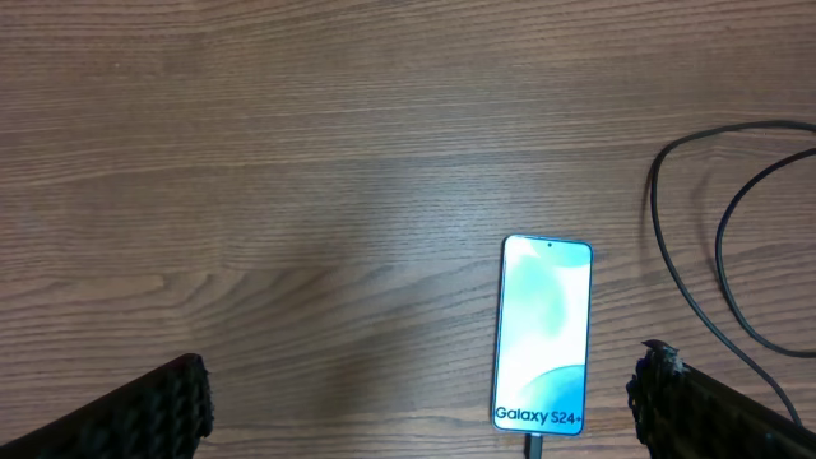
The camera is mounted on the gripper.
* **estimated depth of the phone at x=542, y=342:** 34.0 cm
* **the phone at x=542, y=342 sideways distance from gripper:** right 11.0 cm
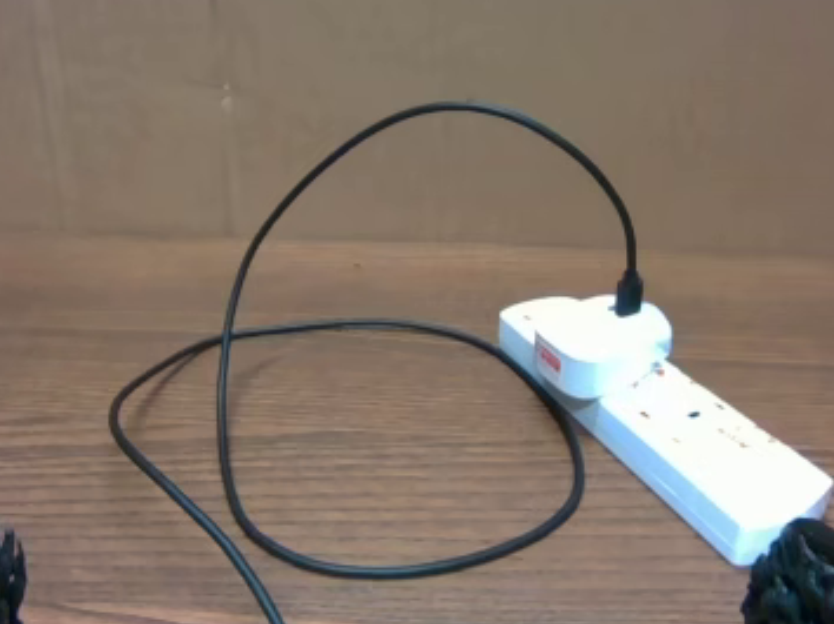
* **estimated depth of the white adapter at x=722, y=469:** 34.7 cm
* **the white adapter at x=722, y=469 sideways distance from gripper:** right 14.4 cm
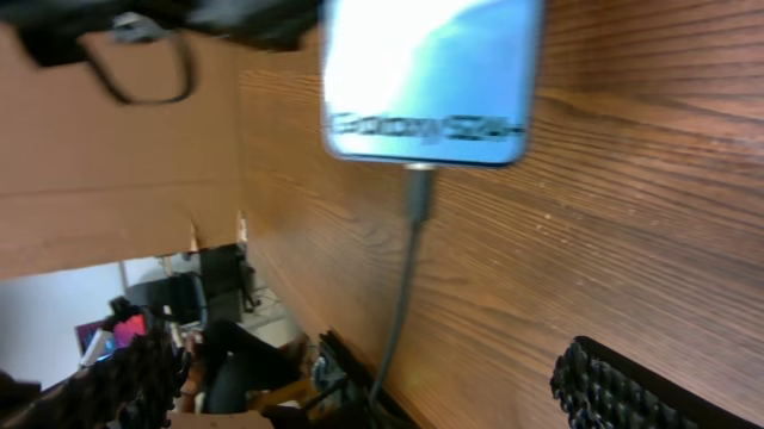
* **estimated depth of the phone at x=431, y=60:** 13.8 cm
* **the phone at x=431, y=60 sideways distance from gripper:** right 1.8 cm
